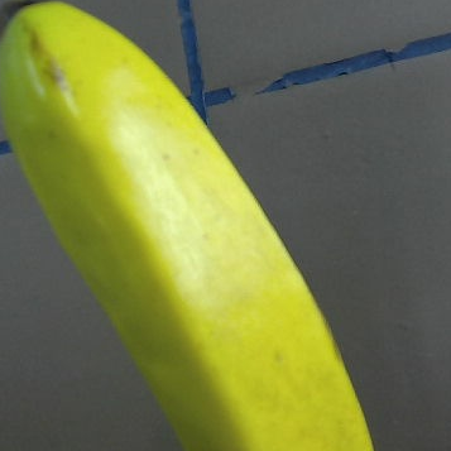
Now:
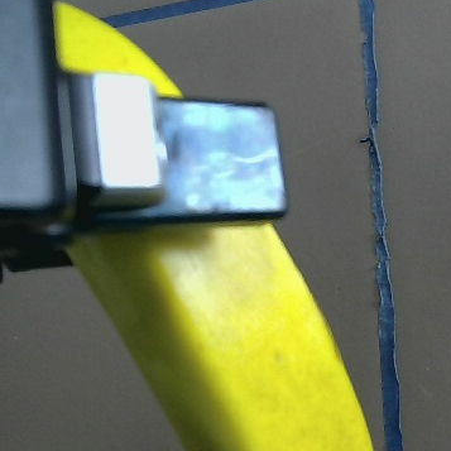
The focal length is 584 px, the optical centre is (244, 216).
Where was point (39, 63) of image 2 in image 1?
moved
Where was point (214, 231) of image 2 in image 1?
moved
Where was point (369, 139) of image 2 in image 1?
hidden
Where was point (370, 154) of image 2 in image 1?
hidden
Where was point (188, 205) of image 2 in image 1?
out of view
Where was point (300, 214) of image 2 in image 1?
hidden
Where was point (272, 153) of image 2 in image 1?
moved
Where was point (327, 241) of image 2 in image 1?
hidden
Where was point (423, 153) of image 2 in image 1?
hidden
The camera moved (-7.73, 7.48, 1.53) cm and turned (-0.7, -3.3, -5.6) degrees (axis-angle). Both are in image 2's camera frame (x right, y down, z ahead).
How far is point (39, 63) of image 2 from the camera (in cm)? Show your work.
In image 1: it moved, so can't triangulate
Depth by eye ≈ 8.1 cm
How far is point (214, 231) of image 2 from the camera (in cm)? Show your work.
In image 1: it moved, so can't triangulate
Depth by eye ≈ 10.8 cm
